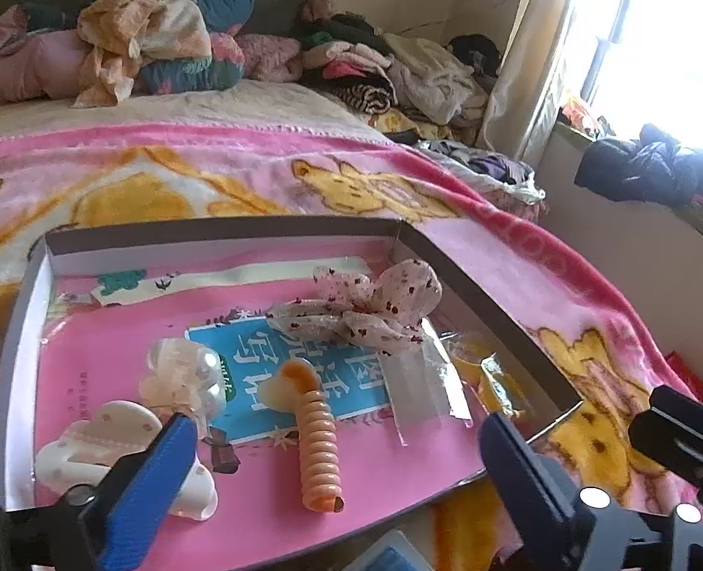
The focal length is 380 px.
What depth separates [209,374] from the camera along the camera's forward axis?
152 mm

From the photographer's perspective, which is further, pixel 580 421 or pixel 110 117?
pixel 110 117

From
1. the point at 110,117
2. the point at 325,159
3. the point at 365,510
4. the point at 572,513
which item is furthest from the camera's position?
the point at 110,117

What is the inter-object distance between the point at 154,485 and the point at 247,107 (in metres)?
0.950

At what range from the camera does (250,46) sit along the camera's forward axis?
4.350 ft

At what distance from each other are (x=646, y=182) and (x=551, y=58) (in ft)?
2.302

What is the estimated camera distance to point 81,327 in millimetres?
192

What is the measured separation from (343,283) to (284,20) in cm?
187.4

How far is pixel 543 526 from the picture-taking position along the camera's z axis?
6.5 cm

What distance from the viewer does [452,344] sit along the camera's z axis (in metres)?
0.254

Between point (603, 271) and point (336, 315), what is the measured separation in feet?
5.188

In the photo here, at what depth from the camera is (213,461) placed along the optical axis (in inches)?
6.05

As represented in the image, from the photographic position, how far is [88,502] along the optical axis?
2.30 inches

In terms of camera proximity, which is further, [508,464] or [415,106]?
[415,106]

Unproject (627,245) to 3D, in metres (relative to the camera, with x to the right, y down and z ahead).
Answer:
(1.144, -0.190, 1.279)

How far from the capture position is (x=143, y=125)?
510 mm

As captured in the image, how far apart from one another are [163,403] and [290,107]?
3.246ft

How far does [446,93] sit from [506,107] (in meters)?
0.339

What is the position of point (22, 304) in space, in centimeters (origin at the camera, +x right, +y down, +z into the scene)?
(-18.1, 0.6, 15.2)

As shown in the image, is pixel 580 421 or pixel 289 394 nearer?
pixel 289 394

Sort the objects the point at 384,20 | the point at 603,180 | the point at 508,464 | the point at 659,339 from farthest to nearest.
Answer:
the point at 384,20, the point at 603,180, the point at 659,339, the point at 508,464

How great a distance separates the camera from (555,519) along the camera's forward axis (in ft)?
0.203

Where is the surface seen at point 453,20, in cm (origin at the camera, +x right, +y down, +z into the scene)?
(64.4, -165.4, 188.4)
